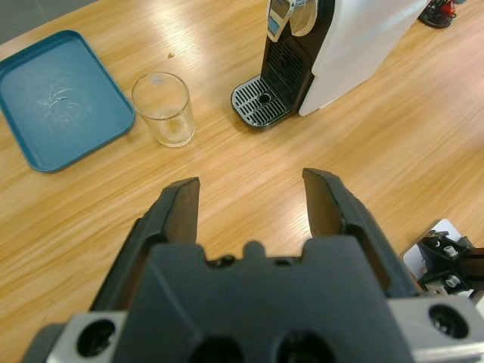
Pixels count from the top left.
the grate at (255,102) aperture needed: 7.1 cm
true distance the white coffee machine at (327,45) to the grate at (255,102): 14.2 cm
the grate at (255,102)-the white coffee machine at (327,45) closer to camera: The white coffee machine
